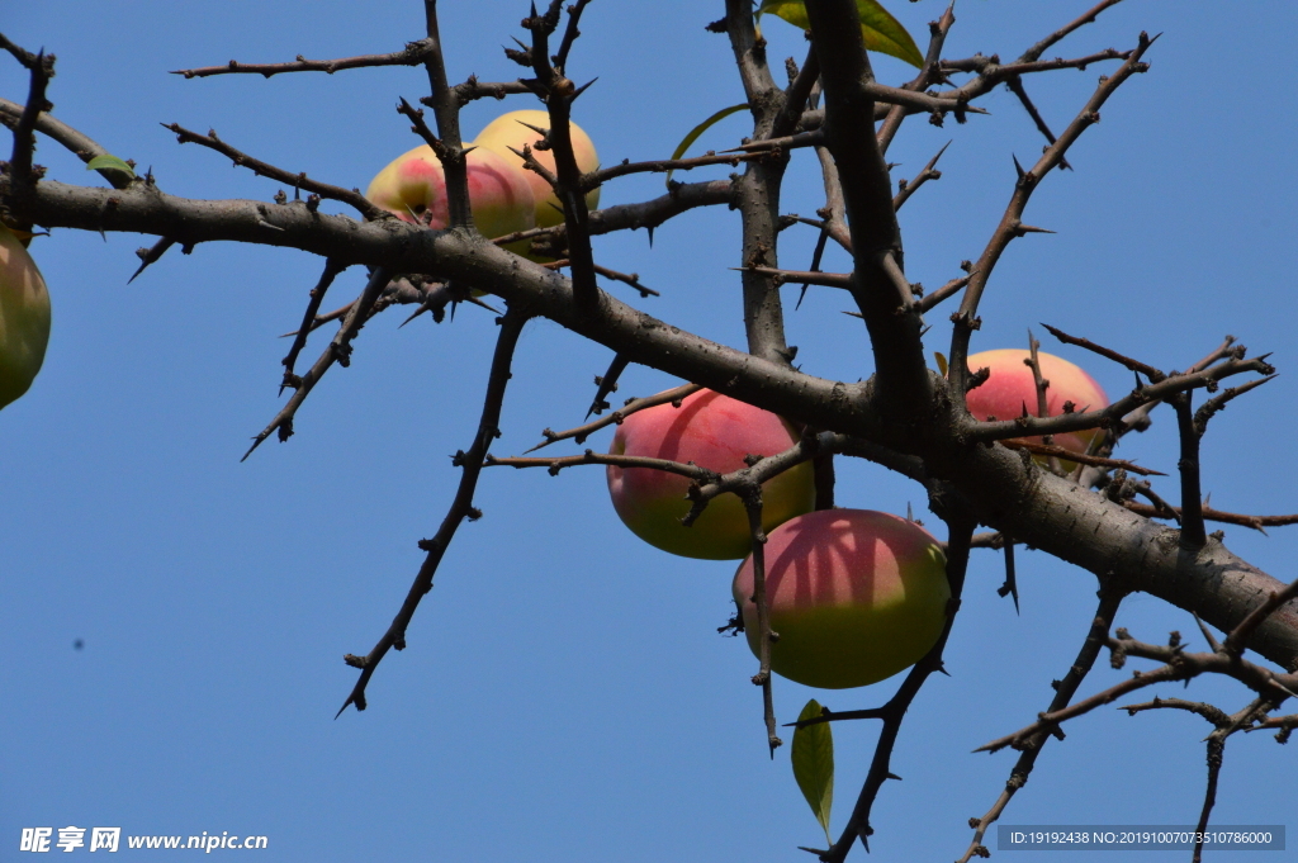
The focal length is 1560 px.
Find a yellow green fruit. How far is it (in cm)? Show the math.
Position in the image: (431, 203)
Opposite edges: (370, 181), (535, 202)
Apparent size = √((535 - 370)² + (202 - 181)²) = 166 px
Actual size ≈ 8.9 cm
Distance from the camera = focal length × actual size / apparent size = 1560 × 8.9 / 166 = 83.6 cm
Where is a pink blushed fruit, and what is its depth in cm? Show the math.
Position in the image: (848, 596)
Opposite edges: (744, 613), (943, 581)
Apparent size = √((943 - 744)² + (613 - 581)²) = 202 px
Actual size ≈ 9.4 cm
Distance from the camera = focal length × actual size / apparent size = 1560 × 9.4 / 202 = 72.6 cm
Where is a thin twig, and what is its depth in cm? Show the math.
Position in the image: (455, 505)
Opposite edges: (363, 707), (526, 314)
Apparent size = √((526 - 363)² + (707 - 314)²) = 425 px
Actual size ≈ 19.7 cm
Distance from the camera = focal length × actual size / apparent size = 1560 × 19.7 / 425 = 72.3 cm
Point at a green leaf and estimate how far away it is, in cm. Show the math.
Position in the image: (814, 764)
Opposite edges: (808, 702), (829, 844)
Apparent size = √((829 - 808)² + (844 - 702)²) = 144 px
Actual size ≈ 7.4 cm
Distance from the camera = focal length × actual size / apparent size = 1560 × 7.4 / 144 = 80.2 cm
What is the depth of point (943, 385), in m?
0.645
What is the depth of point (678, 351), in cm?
67.4
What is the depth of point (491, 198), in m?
0.825
